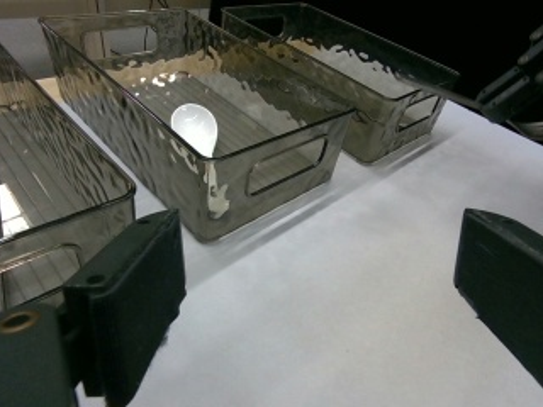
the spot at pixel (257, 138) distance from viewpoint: 384 millimeters
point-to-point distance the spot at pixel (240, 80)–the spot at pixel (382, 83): 206 millimeters
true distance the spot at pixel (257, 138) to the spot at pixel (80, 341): 330 millimeters
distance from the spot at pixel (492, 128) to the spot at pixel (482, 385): 406 millimeters
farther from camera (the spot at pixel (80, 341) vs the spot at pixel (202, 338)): the spot at pixel (202, 338)
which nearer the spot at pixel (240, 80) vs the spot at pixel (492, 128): the spot at pixel (240, 80)
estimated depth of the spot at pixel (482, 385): 219 millimeters
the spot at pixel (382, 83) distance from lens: 489 millimeters
